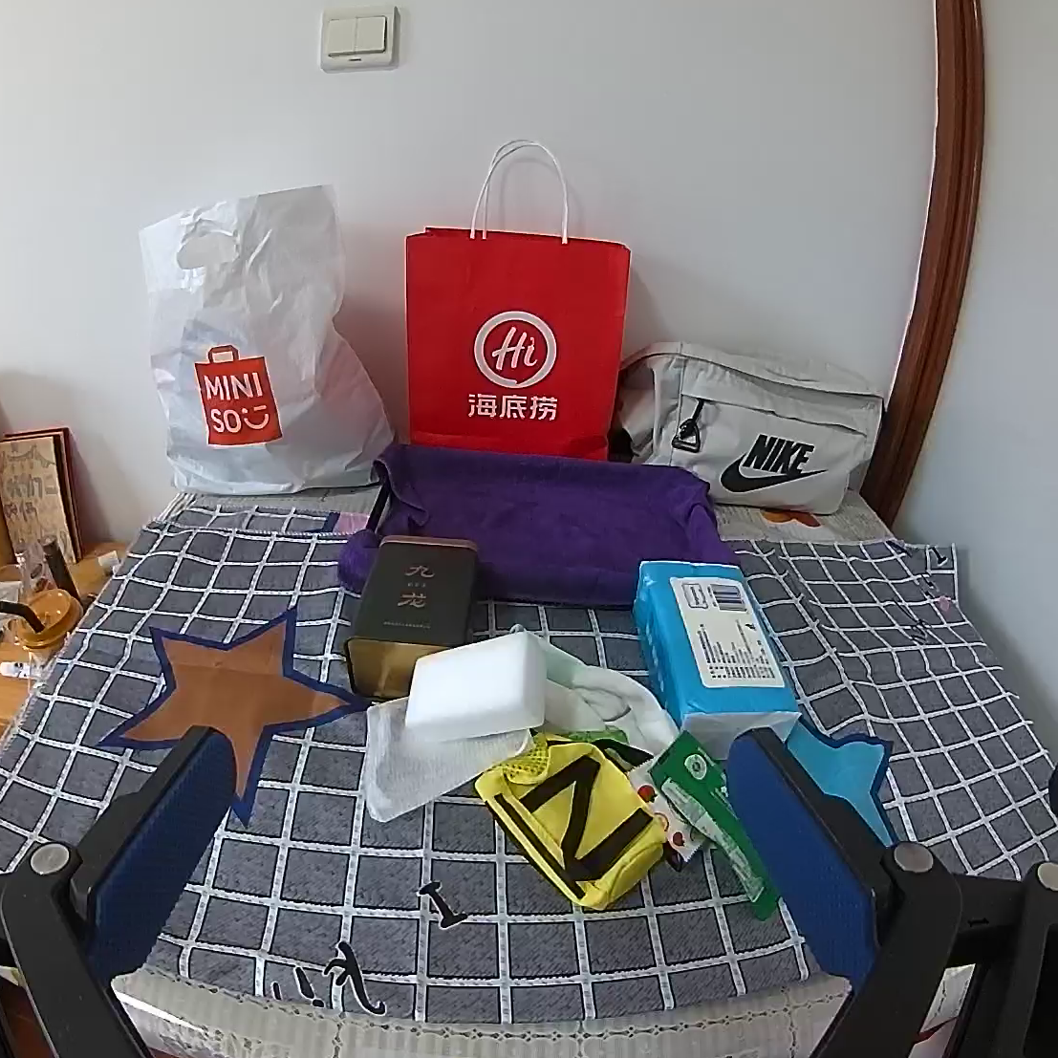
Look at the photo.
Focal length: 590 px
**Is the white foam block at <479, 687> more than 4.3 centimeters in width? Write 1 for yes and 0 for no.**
1

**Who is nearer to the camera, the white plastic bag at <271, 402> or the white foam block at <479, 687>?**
The white foam block

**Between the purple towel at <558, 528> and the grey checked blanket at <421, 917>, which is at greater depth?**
The purple towel

